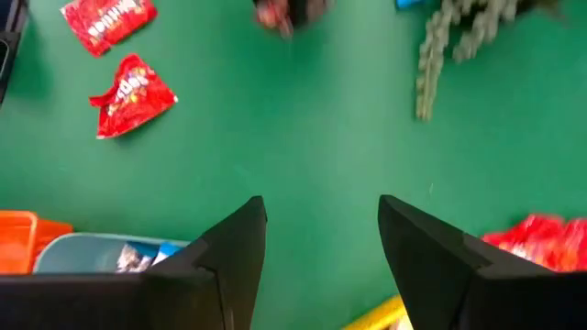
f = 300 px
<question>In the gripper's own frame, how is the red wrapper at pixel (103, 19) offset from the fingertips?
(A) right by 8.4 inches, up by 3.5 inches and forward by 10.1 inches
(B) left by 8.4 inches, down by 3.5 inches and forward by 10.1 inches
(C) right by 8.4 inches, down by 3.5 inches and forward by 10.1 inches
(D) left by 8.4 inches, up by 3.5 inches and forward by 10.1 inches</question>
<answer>D</answer>
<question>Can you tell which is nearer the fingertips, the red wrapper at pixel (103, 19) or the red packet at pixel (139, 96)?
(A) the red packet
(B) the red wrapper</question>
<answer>A</answer>
